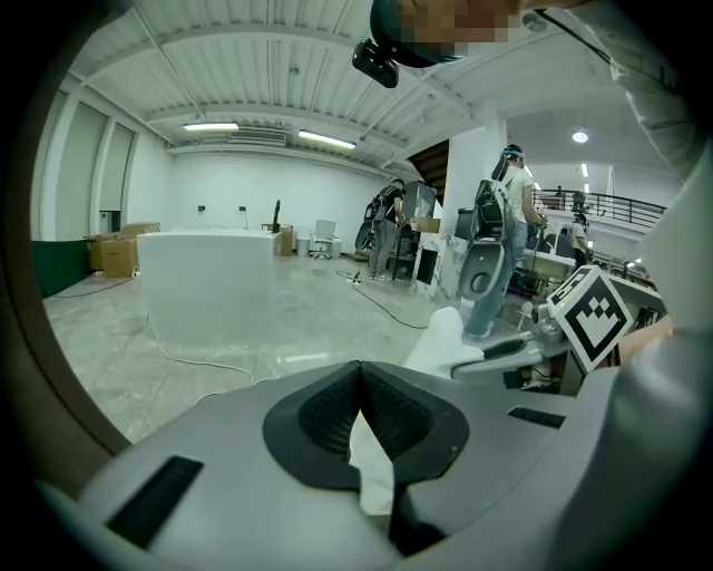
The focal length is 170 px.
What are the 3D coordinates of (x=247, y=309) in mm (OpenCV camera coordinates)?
(-542, 141, 738)

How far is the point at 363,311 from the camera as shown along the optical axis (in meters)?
1.476

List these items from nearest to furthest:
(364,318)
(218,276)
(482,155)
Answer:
(218,276) → (364,318) → (482,155)

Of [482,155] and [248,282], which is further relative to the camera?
[482,155]

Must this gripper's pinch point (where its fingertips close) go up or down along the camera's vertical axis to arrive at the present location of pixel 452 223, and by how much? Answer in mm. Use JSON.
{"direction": "up", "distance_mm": 1084}

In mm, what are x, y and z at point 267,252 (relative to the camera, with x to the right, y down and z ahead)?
(-402, -126, 695)

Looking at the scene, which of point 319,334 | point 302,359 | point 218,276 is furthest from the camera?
point 319,334

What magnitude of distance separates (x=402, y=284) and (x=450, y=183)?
2.143 metres

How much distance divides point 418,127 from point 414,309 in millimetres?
3351

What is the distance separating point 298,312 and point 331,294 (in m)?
0.546

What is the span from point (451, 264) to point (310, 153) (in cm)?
423.5

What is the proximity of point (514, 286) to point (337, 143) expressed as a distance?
15.101ft

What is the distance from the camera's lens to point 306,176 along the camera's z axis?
155.65 inches

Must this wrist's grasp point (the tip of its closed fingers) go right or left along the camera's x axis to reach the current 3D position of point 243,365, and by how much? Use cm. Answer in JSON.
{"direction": "left", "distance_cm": 53.5}

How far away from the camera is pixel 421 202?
3626 millimetres

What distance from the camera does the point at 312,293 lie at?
1641 mm

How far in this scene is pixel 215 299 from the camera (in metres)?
0.666

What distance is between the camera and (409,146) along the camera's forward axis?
3.048 m

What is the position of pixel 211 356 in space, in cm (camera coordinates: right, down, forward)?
(-70.4, 36.2, 61.8)

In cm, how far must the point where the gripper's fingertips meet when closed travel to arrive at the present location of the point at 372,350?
92.3

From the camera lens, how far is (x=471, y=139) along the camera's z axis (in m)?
2.125

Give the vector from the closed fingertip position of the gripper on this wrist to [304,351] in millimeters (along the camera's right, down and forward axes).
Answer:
(-295, 326, 732)

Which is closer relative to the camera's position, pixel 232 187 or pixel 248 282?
pixel 248 282

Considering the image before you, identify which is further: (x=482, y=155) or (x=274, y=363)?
(x=482, y=155)

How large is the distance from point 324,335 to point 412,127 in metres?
3.828

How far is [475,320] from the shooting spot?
4.558ft

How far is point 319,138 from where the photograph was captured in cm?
322.0
